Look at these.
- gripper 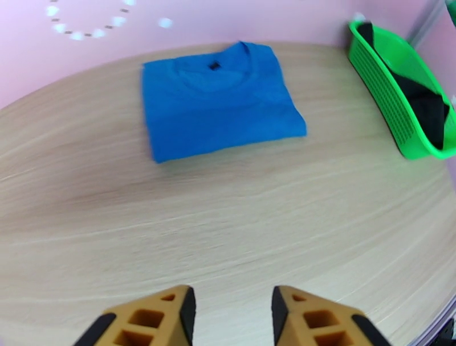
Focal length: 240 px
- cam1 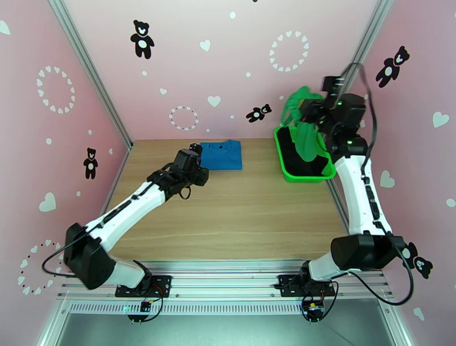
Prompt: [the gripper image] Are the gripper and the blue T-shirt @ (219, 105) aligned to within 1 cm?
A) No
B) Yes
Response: A

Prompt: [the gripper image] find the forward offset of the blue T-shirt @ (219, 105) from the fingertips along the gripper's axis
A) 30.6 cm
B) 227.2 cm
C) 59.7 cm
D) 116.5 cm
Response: A

